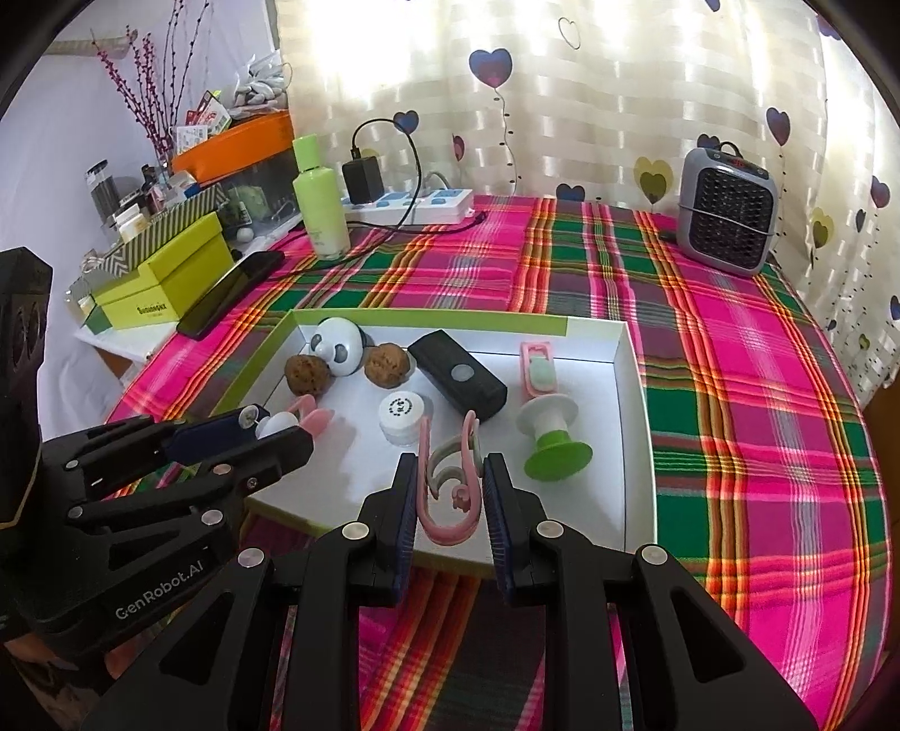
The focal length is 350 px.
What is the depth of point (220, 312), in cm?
32.4
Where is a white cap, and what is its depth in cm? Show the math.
Location: (403, 414)
Edges: (392, 443), (409, 391)
Apparent size = √((409 − 392)² + (443 − 391)²) = 55 px
True size ≈ 3.0 cm
Distance from the camera = focal length × true size / apparent size = 350 × 3.0 / 55 = 19.1 cm
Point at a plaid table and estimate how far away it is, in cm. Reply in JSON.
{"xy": [732, 349], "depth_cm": 20.7}
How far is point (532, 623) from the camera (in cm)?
11.9
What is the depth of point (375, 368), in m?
0.210
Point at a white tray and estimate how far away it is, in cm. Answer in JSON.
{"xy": [636, 394], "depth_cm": 15.9}
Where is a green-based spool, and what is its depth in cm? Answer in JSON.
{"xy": [552, 439], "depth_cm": 15.0}
